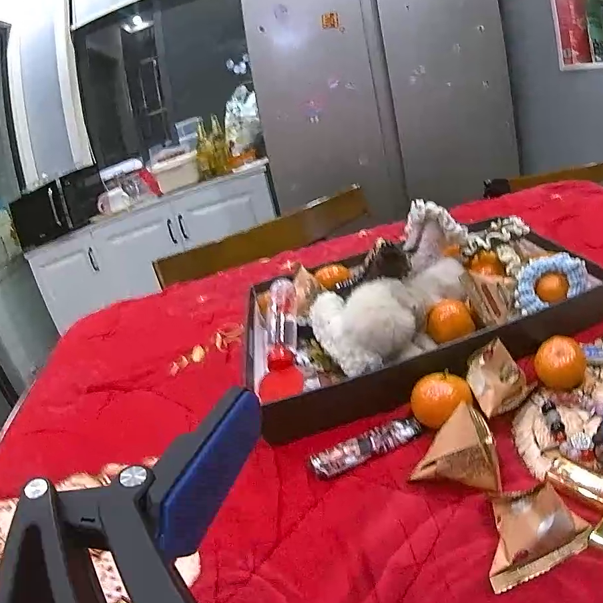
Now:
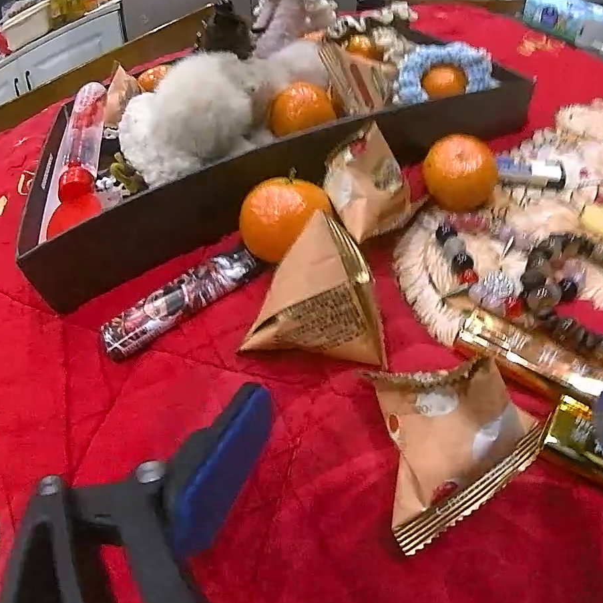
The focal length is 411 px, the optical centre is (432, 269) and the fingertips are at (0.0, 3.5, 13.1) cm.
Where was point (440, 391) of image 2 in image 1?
[523, 499]
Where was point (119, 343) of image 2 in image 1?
[325, 469]
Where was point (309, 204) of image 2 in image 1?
[457, 394]
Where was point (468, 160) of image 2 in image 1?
[564, 355]
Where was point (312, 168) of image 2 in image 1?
[459, 365]
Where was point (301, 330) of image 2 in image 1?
[450, 469]
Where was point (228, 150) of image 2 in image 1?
[401, 351]
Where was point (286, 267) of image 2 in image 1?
[443, 432]
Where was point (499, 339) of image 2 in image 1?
[573, 477]
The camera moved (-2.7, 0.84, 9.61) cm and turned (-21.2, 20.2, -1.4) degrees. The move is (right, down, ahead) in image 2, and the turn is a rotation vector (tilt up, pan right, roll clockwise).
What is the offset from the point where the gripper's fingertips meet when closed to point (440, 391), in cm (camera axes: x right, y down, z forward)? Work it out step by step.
In image 1: (523, 499)
Lens distortion: too large to triangulate
Estimated depth ≈ 10.2 cm
Right of the camera = (x − centre x) × depth / focal length = (440 − 432) × 10.2 / 411 = 0.2 cm
Down from the camera = (y − centre y) × depth / focal length = (391 − 269) × 10.2 / 411 = 3.0 cm
Offset = (right, down, depth) − fingertips = (0.2, 3.0, 10.2) − (0.0, 3.5, 13.1) = (0.2, -0.5, -2.9) cm
Would the fingertips close on that exact spot? maybe
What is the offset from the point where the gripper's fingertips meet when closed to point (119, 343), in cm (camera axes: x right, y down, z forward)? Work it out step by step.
In image 1: (325, 469)
Lens distortion: too large to triangulate
Estimated depth ≈ 12.5 cm
Right of the camera ≈ -12.3 cm
Down from the camera ≈ 2.9 cm
Offset = (right, down, depth) − fingertips = (-12.3, 2.9, 12.5) − (0.0, 3.5, 13.1) = (-12.3, -0.6, -0.6) cm
Would the fingertips close on that exact spot? no
